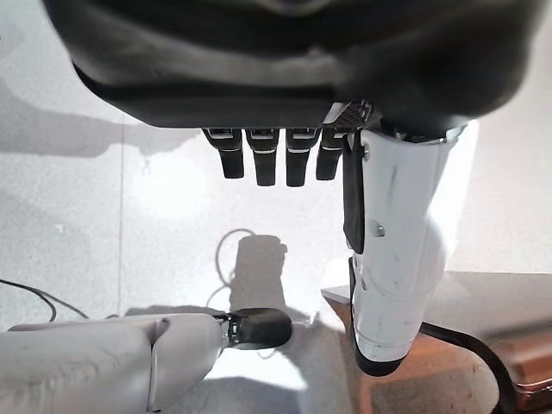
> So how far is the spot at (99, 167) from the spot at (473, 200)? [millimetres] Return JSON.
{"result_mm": 818}
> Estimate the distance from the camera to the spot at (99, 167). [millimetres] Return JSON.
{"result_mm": 573}
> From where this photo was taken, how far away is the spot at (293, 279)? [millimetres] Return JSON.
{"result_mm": 526}
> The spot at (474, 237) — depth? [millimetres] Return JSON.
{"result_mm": 602}
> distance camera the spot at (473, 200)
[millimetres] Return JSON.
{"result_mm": 641}
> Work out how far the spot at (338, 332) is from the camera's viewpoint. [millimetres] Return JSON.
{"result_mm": 496}
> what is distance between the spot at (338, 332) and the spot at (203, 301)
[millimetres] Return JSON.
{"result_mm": 245}
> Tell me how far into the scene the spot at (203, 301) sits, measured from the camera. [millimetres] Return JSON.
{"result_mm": 493}
